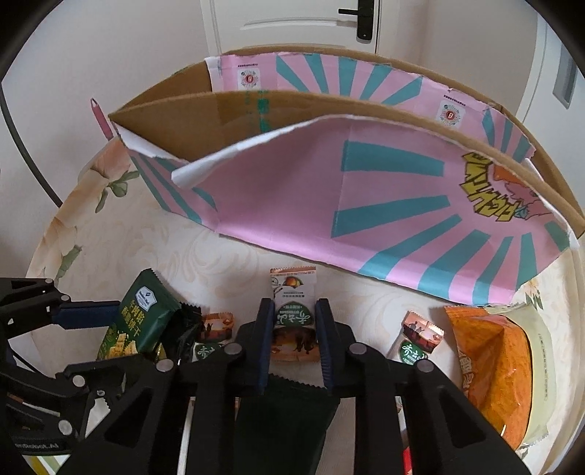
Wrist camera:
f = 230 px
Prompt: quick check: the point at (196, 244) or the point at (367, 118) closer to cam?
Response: The point at (367, 118)

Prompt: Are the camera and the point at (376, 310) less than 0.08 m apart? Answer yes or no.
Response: No

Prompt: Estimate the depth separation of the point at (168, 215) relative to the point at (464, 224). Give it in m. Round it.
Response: 0.09 m

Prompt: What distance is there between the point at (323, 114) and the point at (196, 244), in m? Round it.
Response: 0.13 m

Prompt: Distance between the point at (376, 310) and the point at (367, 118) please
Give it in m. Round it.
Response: 0.11 m

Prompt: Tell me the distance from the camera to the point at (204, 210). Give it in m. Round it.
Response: 0.15 m

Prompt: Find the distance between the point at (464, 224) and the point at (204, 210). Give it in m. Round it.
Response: 0.16 m

